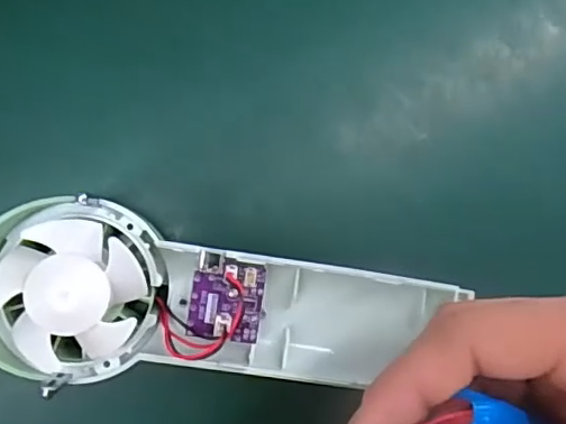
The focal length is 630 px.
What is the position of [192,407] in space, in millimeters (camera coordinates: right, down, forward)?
(-50, 109, 352)

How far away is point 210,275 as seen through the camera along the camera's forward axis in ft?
0.742

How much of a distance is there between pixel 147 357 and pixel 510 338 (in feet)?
0.403

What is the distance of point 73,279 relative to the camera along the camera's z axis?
0.203 m

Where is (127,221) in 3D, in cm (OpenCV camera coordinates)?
(-5.4, 0.3, 22.2)

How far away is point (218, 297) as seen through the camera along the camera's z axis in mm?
225

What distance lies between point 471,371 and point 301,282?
0.091 metres

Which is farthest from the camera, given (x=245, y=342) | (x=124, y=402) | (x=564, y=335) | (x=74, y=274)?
(x=124, y=402)

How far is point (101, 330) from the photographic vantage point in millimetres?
205

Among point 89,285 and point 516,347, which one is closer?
point 516,347

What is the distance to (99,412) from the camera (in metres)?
0.328

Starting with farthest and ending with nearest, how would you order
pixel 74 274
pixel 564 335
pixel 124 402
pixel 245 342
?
pixel 124 402, pixel 245 342, pixel 74 274, pixel 564 335

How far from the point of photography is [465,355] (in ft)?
0.526

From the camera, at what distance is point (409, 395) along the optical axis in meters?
0.162

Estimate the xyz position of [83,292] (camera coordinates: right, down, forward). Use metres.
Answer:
(-0.063, 0.026, 0.203)

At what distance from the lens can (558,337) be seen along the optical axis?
15.4 centimetres

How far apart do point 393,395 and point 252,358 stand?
3.08 inches

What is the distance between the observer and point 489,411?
0.530 feet

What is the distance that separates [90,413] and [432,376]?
223 mm

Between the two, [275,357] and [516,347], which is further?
[275,357]
